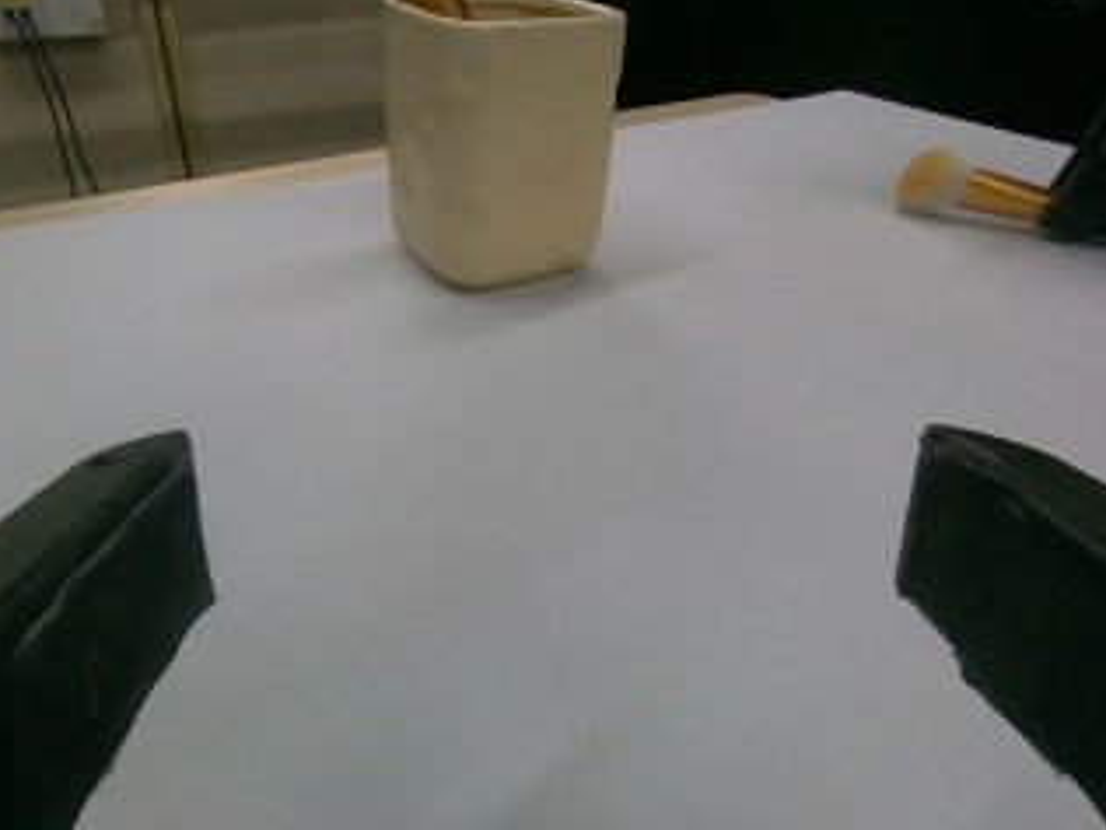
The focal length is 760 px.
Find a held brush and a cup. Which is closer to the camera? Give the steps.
Held brush: at (964, 183), depth ~ 41.2 cm
Cup: at (498, 148), depth ~ 29.4 cm
Compare the depths: 29.4 < 41.2
Closer: cup
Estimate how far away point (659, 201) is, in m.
0.435
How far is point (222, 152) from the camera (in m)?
1.475
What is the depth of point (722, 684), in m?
0.177
